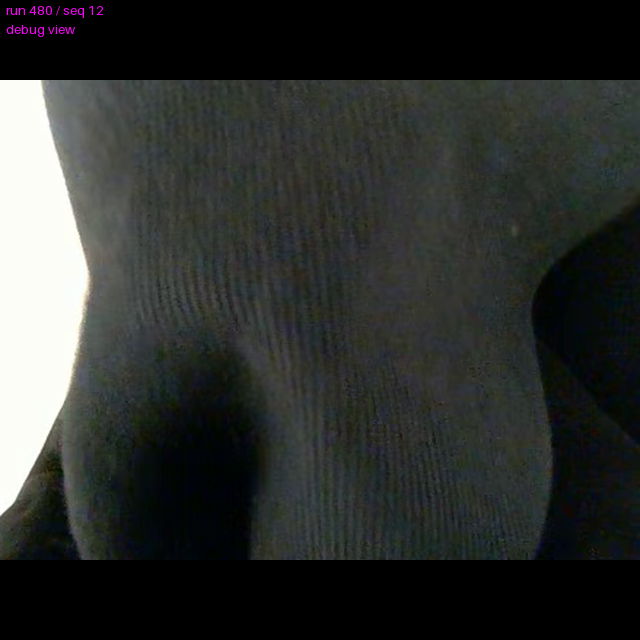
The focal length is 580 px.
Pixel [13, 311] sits 0.489 m from the camera.
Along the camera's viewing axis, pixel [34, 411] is 0.506 m out.
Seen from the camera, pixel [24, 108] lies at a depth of 0.455 m.
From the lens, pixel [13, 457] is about 0.513 m away.
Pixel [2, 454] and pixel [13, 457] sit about 0.010 m from each other.
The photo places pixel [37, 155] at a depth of 0.463 m.
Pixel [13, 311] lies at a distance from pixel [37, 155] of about 0.133 m.
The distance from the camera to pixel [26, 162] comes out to 0.464 m.
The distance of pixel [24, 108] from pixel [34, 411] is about 0.256 m.
